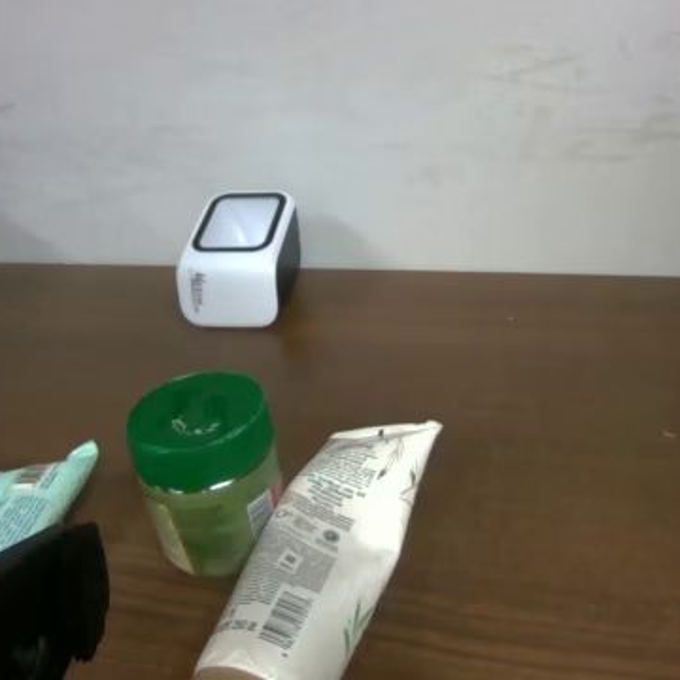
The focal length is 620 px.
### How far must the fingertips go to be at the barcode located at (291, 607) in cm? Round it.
17 cm

